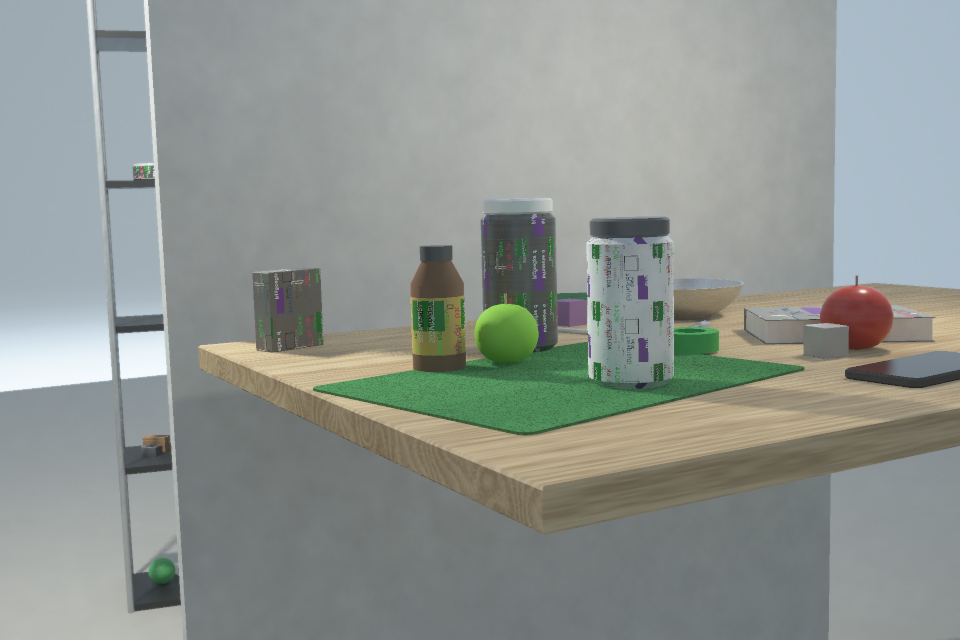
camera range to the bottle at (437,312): 37.7 in.
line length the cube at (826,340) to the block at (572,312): 14.0 in.
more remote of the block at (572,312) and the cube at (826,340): The block.
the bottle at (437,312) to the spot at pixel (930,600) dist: 64.5 in.
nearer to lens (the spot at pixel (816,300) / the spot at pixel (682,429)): The spot at pixel (682,429).
